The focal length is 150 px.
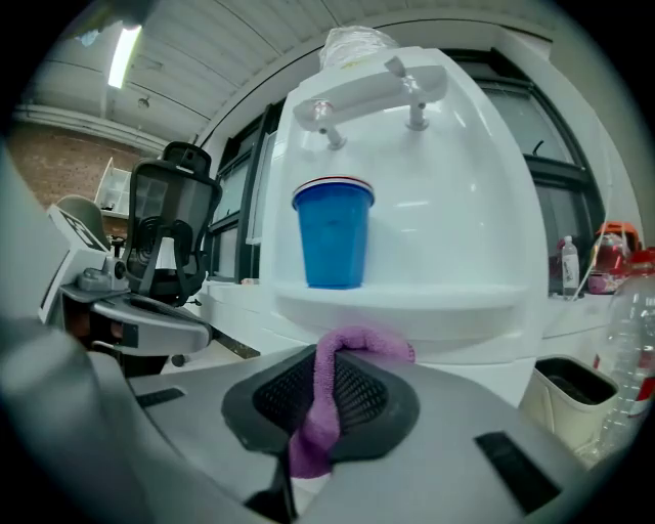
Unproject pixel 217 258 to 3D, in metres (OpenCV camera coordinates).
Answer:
(-1.397, -0.115, 1.720)

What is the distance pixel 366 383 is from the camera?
2.52 inches

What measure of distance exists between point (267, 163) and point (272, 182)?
4.843 feet

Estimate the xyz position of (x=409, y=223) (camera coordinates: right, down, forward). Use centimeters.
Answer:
(7.7, -4.1, 13.3)

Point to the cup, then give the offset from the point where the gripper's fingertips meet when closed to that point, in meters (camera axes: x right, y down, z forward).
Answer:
(333, 236), offset (0.011, -0.074, -0.001)

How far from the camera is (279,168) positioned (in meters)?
0.184

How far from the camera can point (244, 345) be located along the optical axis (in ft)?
2.347

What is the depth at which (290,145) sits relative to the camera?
0.621 ft

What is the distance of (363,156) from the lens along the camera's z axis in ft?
0.529

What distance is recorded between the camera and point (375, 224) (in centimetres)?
14.9

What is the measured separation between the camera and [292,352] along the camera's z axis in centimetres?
9.6

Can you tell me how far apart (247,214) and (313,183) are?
140.1cm

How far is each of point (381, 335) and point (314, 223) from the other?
9.0 cm

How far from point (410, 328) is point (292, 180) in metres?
0.212

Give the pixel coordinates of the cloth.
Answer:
[329, 400]

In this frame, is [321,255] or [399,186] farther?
[399,186]

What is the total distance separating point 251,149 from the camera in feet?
4.434

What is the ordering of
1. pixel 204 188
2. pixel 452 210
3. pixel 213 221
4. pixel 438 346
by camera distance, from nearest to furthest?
1. pixel 438 346
2. pixel 452 210
3. pixel 204 188
4. pixel 213 221

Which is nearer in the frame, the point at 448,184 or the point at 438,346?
the point at 438,346
